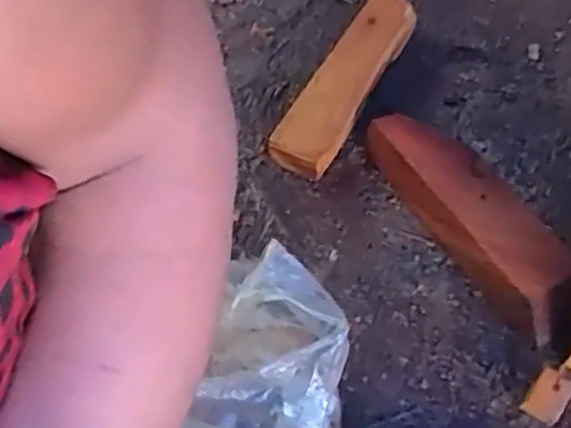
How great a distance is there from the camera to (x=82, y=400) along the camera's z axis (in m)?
0.241

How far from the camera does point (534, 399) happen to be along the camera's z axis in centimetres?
49.0

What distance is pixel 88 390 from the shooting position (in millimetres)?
240

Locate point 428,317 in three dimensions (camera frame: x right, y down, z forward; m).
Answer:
(0.103, 0.073, 0.533)

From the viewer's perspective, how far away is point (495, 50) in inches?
26.00

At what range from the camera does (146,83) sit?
20.5 cm

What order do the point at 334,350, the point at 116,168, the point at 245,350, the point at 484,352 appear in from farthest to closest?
the point at 484,352
the point at 245,350
the point at 334,350
the point at 116,168

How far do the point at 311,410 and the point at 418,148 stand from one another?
0.221m

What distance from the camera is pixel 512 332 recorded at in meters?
0.523

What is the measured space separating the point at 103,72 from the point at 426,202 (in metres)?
0.387

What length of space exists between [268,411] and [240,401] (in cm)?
1.6

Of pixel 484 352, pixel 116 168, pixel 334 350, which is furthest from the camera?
pixel 484 352

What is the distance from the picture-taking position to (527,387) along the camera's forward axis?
0.504m

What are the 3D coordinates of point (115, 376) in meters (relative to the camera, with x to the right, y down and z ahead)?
(-0.055, 0.051, 0.240)

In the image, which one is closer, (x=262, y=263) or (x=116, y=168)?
(x=116, y=168)

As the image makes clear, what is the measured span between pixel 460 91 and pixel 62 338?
48.9 cm

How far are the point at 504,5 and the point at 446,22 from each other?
0.212 ft

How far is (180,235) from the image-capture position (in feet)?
0.791

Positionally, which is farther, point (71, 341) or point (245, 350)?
point (245, 350)

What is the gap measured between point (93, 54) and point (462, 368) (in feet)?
1.334

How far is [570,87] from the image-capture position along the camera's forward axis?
641 millimetres

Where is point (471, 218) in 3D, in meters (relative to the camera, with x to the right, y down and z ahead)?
(0.131, 0.002, 0.517)
